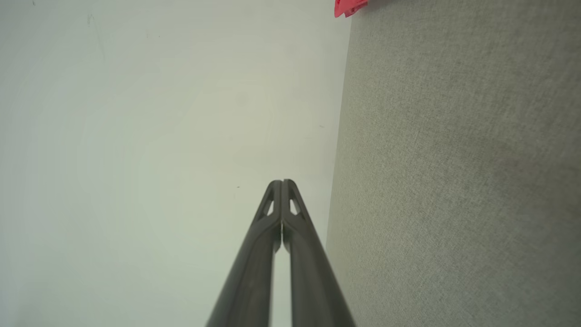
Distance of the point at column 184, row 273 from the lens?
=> The z-distance from the camera to the point at column 184, row 273 is 0.755 m.
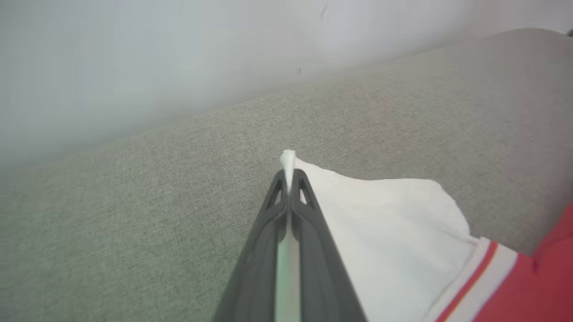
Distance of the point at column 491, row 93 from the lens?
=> The z-distance from the camera to the point at column 491, row 93 is 0.268 m.
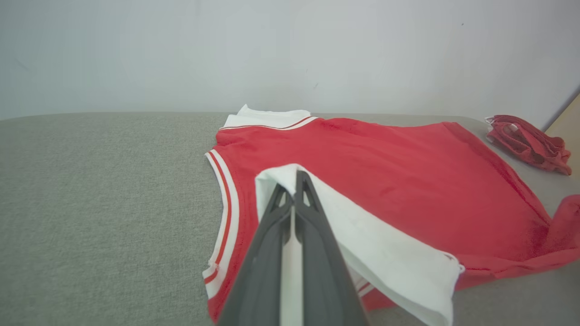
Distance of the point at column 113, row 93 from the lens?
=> The z-distance from the camera to the point at column 113, row 93 is 0.449 m.
